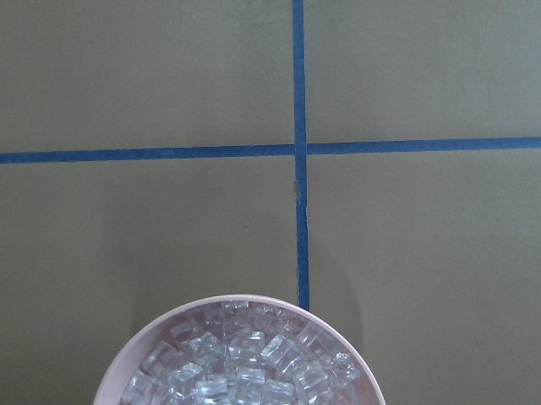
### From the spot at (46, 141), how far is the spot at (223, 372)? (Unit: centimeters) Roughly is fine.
26 centimeters

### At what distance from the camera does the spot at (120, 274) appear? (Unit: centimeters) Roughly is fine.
36 centimeters

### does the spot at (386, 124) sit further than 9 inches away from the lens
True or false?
True

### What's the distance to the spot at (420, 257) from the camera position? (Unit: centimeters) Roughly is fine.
35 centimeters

